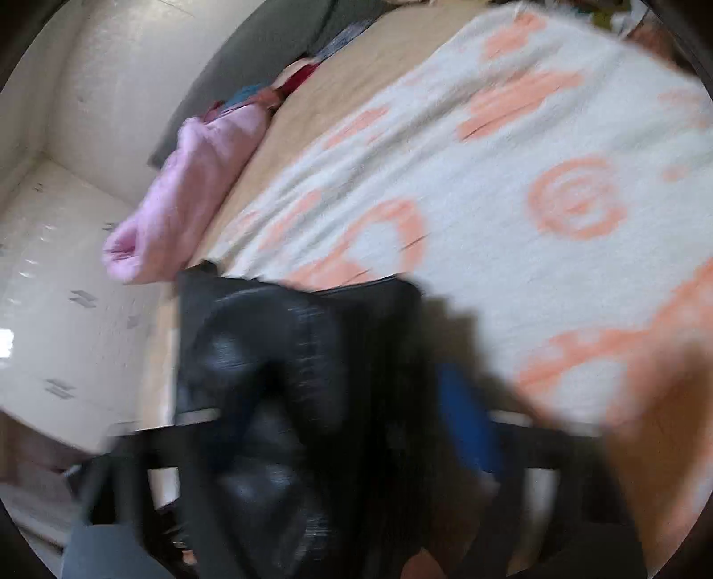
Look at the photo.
How far into the scene is the blanket at (512,178), counting from the camera? Answer in a sentence.

Relative to the camera, the blanket at (512,178) sits at a depth of 0.160 metres.

How far into the scene is the surface at (278,207), counting from the camera? Answer in a sentence.

Relative to the camera, the surface at (278,207) sits at a depth of 0.418 metres.

How far into the scene is the pink garment at (192,188), counting from the camera? Answer in a sentence.

Relative to the camera, the pink garment at (192,188) sits at a depth of 0.798 metres.

How far into the scene is the surface at (507,198), counting from the camera? Answer in a sentence.

Relative to the camera, the surface at (507,198) sits at a depth of 0.159 metres.

How far into the scene is the surface at (274,361), counting from the camera? Answer in a sentence.

Relative to the camera, the surface at (274,361) sits at a depth of 0.096 metres.

How far into the scene is the surface at (566,333), counting from the camera? Answer in a sentence.

Relative to the camera, the surface at (566,333) sits at a depth of 0.107 metres.

